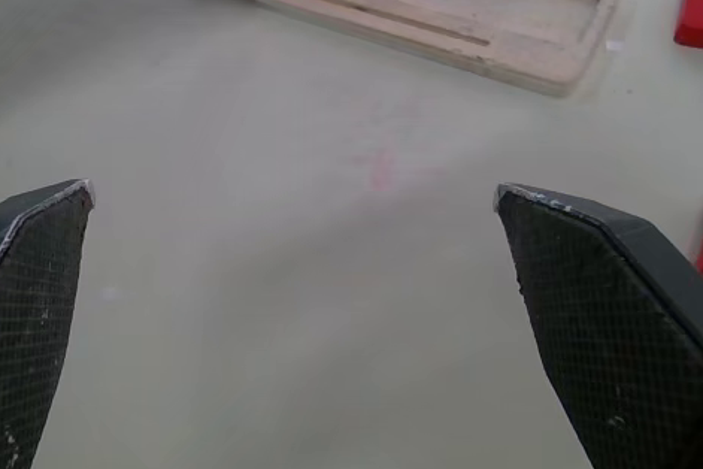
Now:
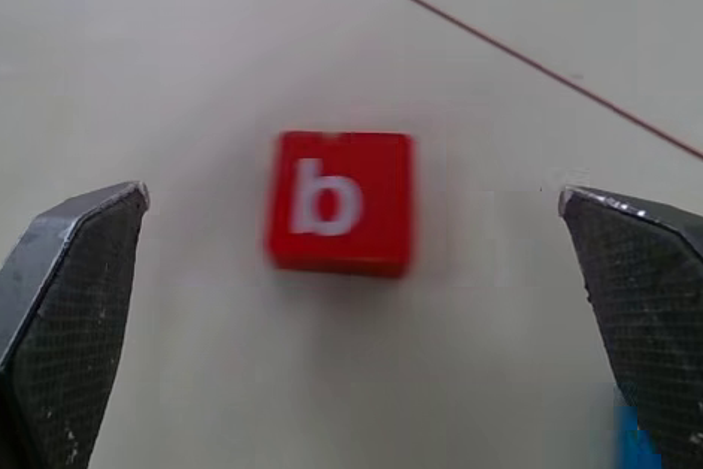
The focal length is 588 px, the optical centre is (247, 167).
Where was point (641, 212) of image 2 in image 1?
on the gripper
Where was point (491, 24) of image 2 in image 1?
out of view
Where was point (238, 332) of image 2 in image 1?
[638, 56]
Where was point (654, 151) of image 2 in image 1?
out of view
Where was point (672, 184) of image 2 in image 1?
out of view
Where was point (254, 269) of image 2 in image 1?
[649, 30]
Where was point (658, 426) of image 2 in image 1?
on the gripper
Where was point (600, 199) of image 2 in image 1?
on the gripper
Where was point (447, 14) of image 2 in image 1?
out of view
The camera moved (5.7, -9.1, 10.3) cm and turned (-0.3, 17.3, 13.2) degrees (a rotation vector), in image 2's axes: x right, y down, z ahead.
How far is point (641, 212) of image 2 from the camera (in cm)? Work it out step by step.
Same point in image 1: it moves with the camera, so can't triangulate
Depth by eye ≈ 8.0 cm
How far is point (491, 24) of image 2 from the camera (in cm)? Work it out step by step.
Same point in image 1: out of view, so can't triangulate
Depth by eye ≈ 14.8 cm
